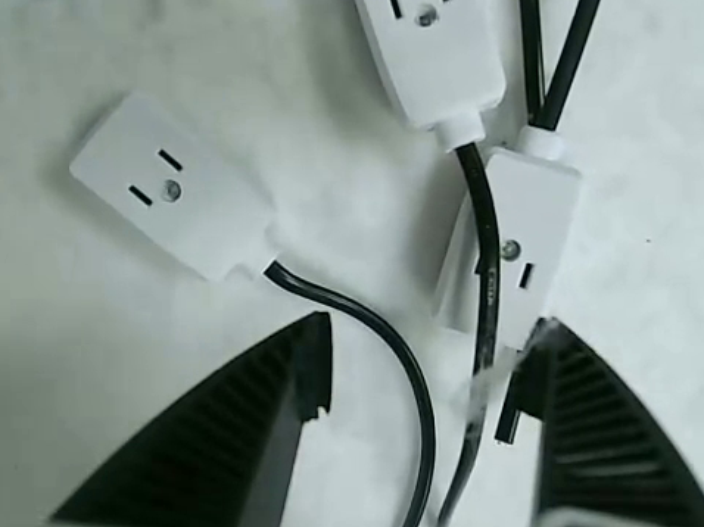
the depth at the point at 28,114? That's 18.8 cm.
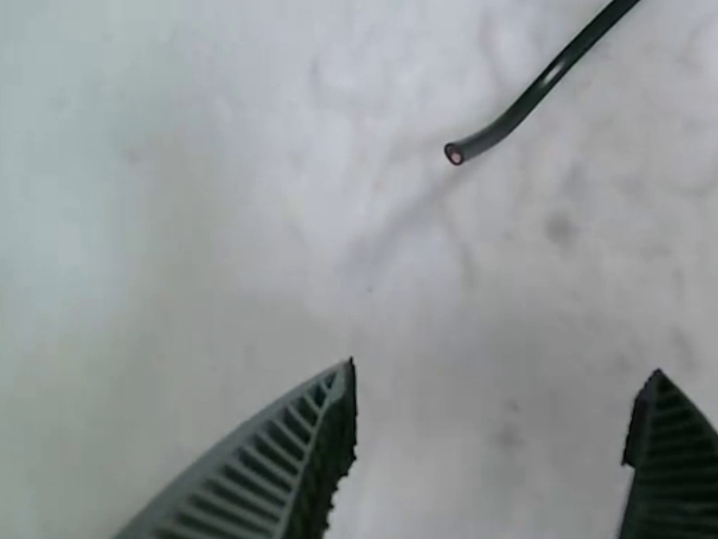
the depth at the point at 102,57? That's 18.8 cm.
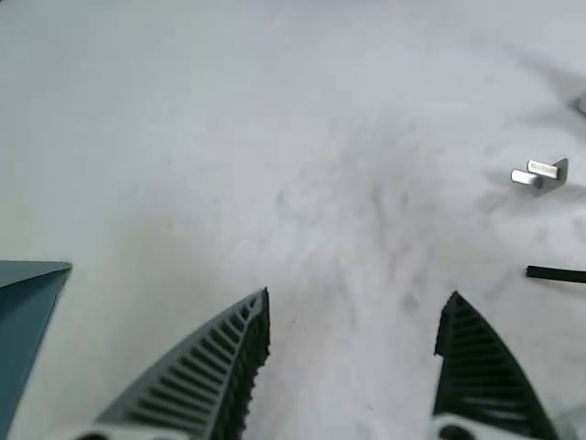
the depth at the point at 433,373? That's 16.4 cm.
